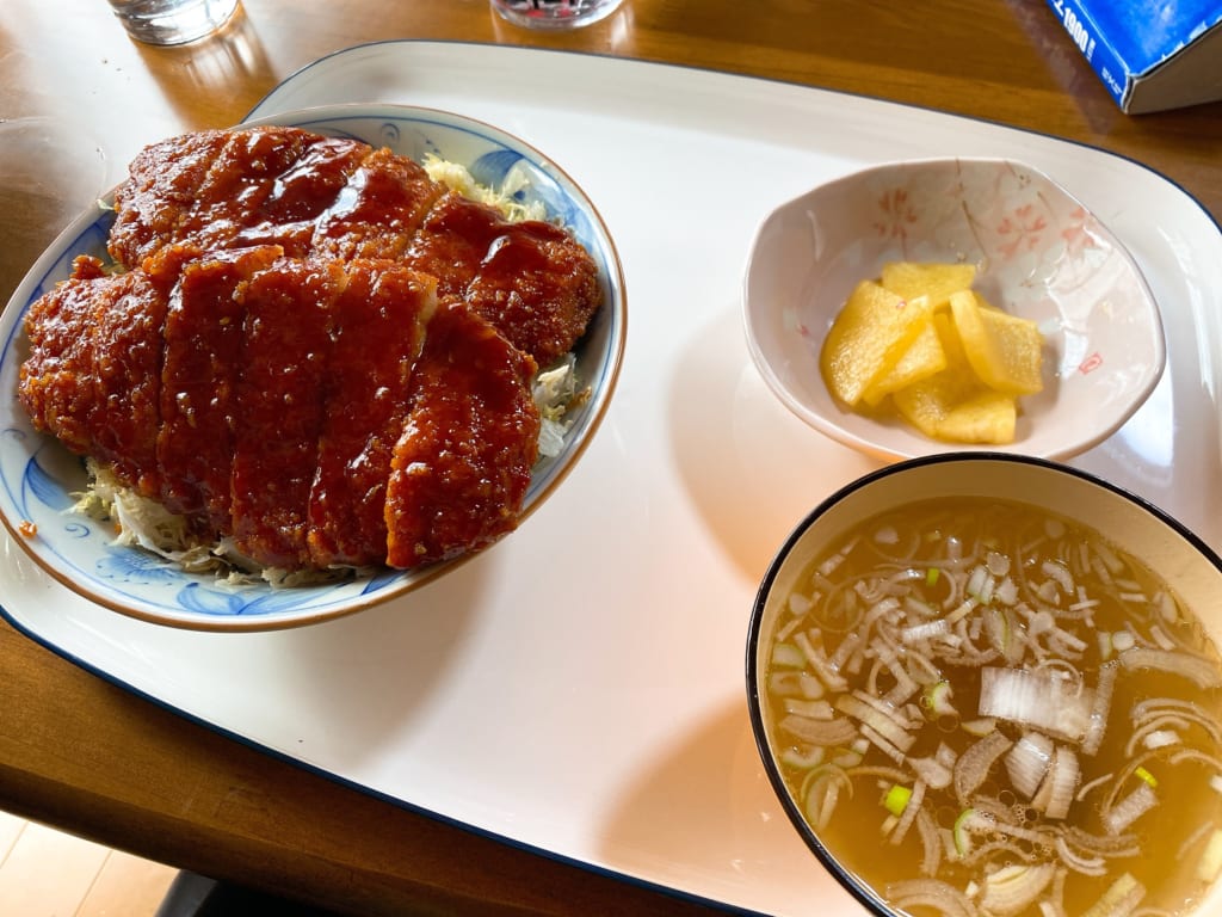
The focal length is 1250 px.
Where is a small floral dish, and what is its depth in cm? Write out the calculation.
Pixel: (1012, 276)
Edges: (748, 262), (1162, 332)
Apparent size = sqrt((1162 - 748)**2 + (332 - 262)**2) = 420 px
Actual size ~ 11.8 cm
Distance = focal length * actual size / apparent size = 1250 * 11.8 / 420 = 35.1 cm
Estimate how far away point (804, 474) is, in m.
0.334
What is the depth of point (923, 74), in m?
0.416
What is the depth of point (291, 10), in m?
0.479
